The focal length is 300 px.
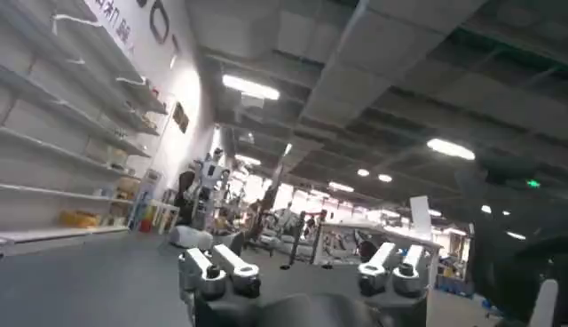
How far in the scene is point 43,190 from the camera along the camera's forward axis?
247.3cm

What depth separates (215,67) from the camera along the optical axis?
6897 mm

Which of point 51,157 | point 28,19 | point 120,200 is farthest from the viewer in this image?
point 120,200

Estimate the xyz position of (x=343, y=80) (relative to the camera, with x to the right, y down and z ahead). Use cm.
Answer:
(87.2, -139.7, 461.9)

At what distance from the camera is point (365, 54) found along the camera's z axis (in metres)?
3.739

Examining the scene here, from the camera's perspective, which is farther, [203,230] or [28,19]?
[203,230]

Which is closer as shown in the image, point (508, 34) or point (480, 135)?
point (508, 34)

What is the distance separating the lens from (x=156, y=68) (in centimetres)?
431.2

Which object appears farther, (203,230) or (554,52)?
(203,230)

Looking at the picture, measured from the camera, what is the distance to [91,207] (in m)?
3.468

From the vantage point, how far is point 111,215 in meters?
3.928

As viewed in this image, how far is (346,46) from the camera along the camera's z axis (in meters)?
3.711

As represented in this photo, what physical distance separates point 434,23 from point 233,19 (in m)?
3.291

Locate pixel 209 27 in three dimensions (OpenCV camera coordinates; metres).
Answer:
(-1.408, -2.553, 5.290)

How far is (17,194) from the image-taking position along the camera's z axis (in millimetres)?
2322

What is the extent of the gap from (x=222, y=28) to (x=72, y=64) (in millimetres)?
3511

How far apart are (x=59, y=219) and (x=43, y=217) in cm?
24.6

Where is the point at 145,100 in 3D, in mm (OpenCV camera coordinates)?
(-1826, -881, 3767)

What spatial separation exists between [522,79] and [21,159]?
5434 mm

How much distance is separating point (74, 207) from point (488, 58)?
17.226 feet

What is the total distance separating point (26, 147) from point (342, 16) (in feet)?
12.905

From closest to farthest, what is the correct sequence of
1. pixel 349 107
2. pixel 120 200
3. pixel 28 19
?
pixel 28 19, pixel 120 200, pixel 349 107

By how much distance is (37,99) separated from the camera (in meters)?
2.203
